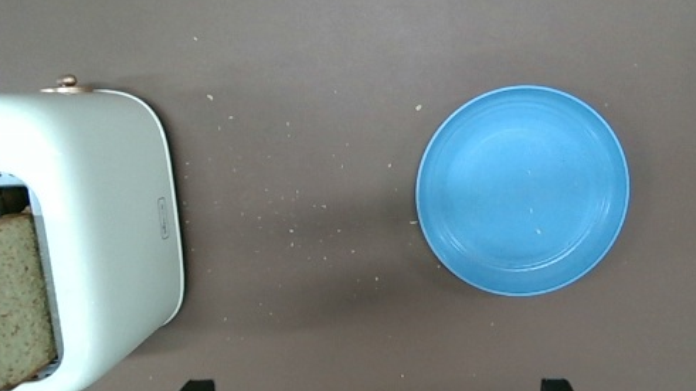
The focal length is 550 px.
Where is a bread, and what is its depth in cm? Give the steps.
Pixel: (4, 332)
Edges: (6, 216), (6, 388)
Apparent span = 388 - 216 = 172 px
Actual span ~ 11.1 cm
Depth = focal length * actual span / apparent span = 550 * 11.1 / 172 = 35.5 cm
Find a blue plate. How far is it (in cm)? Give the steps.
Pixel: (525, 180)
Edges: (417, 191), (628, 191)
Apparent span = 628 - 417 = 211 px
Actual span ~ 19.8 cm
Depth = focal length * actual span / apparent span = 550 * 19.8 / 211 = 51.6 cm
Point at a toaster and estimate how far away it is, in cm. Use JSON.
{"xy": [80, 152], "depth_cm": 37.9}
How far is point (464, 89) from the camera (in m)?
0.52
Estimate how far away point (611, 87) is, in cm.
51.7
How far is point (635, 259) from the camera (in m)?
0.55
